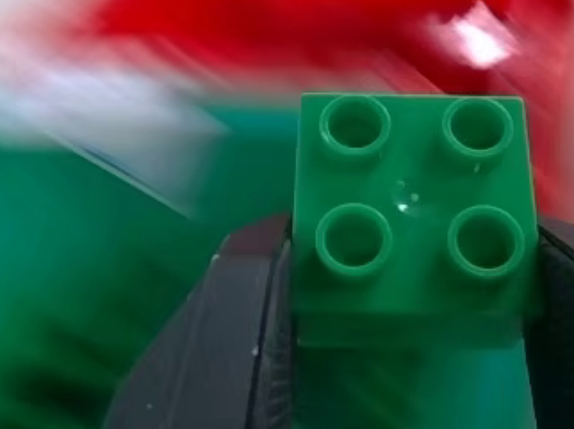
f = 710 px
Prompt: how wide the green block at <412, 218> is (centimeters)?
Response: About 3.1 cm.

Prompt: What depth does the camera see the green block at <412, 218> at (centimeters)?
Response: Somewhere near 8.9 cm.

